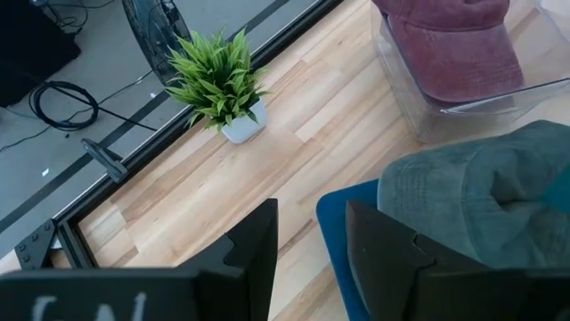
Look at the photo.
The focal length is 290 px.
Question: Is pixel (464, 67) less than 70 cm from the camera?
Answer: yes

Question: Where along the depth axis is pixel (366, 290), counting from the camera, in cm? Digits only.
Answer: 8.7

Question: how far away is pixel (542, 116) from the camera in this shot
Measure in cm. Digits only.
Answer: 36.8

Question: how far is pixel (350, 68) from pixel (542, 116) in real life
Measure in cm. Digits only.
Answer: 26.2

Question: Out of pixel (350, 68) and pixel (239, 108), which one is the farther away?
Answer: pixel (350, 68)

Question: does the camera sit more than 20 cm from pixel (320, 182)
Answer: yes

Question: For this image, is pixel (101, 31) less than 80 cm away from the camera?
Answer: no

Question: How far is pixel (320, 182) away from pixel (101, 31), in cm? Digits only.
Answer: 231.5

